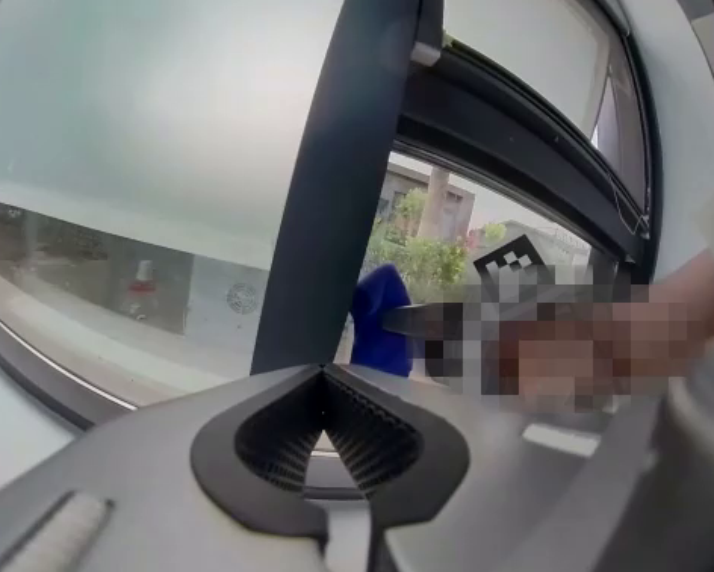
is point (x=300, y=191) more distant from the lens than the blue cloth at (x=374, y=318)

no

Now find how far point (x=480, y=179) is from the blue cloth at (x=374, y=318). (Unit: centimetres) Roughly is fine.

That's roughly 30 cm.

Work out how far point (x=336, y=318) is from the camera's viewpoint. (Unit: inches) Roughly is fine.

The depth is 8 in.

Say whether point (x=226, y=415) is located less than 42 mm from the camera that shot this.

no

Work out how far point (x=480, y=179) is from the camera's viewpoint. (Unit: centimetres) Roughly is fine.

35 cm or so.

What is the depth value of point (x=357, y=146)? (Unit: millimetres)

167 mm, roughly.

